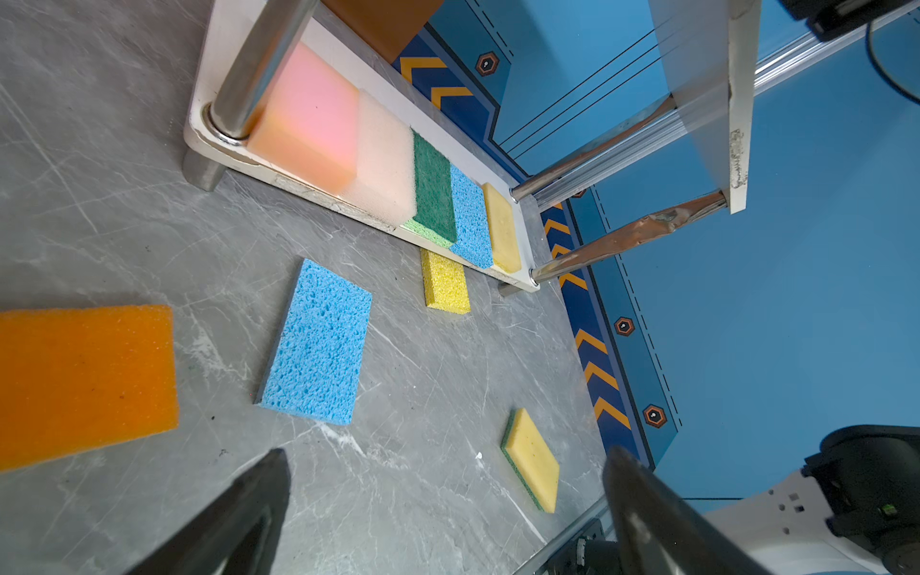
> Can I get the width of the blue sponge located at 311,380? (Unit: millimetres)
The blue sponge located at 311,380: about 72 millimetres.
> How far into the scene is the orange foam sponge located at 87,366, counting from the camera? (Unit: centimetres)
Around 17.0 centimetres.
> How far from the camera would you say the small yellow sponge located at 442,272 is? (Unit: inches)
It's about 17.3 inches away.
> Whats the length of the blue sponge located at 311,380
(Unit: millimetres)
Roughly 119 millimetres at its longest.
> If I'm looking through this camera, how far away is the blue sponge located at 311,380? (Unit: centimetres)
26.1 centimetres from the camera.
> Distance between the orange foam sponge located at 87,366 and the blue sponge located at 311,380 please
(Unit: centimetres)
The distance is about 12.5 centimetres.
